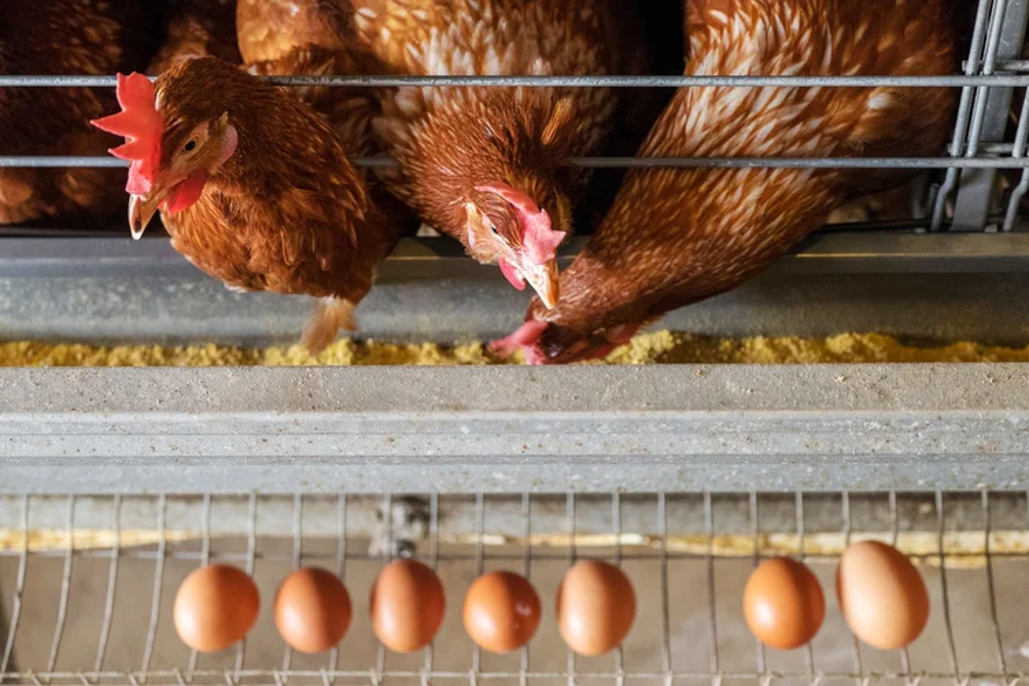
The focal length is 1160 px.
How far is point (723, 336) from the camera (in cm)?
72.8
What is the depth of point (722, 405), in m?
0.531
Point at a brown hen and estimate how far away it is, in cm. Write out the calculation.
Position in the image: (250, 187)
Edges: (121, 77), (368, 288)
Apparent size = √((368 - 121)² + (288 - 77)²) = 325 px
True size ≈ 16.3 cm
Distance = focal length × true size / apparent size = 1160 × 16.3 / 325 = 58.2 cm
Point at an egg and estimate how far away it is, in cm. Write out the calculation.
Position in the image: (881, 594)
Edges: (855, 543), (907, 644)
Apparent size = √((907 - 855)² + (644 - 543)²) = 114 px
True size ≈ 6.1 cm
Distance = focal length × true size / apparent size = 1160 × 6.1 / 114 = 62.1 cm
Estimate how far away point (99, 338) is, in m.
0.734
